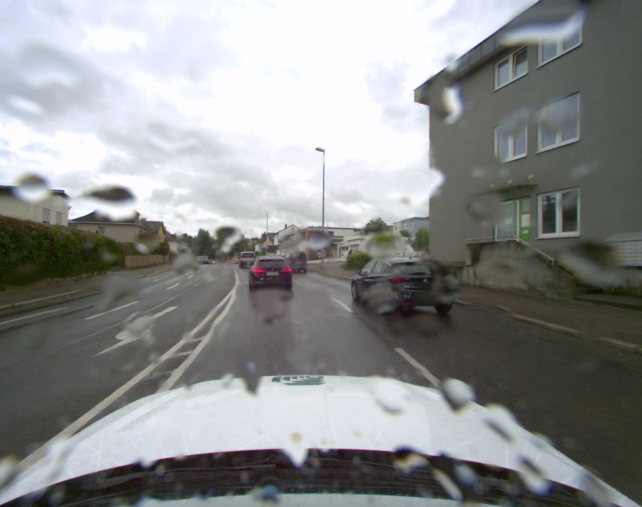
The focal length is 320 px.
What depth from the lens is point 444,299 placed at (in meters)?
6.95

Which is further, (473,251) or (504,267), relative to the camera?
(473,251)

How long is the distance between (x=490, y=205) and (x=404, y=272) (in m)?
9.20

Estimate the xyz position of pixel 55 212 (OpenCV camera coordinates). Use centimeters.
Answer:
(-2786, -423, 3098)

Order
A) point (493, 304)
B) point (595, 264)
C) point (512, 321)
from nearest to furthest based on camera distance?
point (512, 321)
point (493, 304)
point (595, 264)

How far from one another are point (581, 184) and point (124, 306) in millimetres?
15292

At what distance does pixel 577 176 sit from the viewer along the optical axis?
11724 mm

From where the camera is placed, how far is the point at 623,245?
10130 millimetres

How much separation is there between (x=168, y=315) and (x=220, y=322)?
5.63 feet

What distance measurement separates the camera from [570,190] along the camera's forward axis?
12.0 m

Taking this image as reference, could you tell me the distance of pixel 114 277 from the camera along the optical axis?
17990 mm

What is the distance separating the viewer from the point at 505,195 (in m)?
14.0

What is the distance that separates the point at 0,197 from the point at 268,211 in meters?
40.4

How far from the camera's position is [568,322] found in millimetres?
6674

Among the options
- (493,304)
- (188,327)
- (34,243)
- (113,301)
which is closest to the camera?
(188,327)

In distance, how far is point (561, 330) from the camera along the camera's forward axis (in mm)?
6403

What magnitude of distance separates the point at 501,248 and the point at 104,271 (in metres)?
22.1

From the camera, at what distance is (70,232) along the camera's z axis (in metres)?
14.7

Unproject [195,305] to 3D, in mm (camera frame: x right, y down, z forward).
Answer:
(-3846, 1548, 9360)

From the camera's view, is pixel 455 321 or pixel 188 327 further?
pixel 455 321

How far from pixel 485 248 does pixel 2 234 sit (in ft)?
60.0

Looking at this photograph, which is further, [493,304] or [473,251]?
[473,251]

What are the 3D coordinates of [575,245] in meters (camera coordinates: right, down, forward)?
(8.58, -0.25, 11.74)
